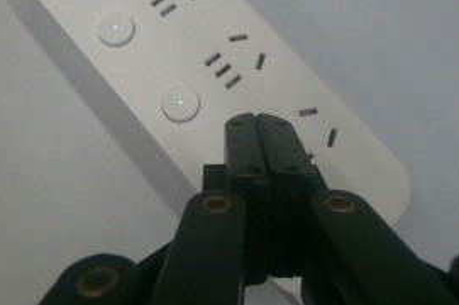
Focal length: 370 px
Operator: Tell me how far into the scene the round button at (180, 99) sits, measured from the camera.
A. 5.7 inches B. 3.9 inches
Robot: A.
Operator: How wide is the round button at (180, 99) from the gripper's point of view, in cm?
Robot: 1.4 centimeters
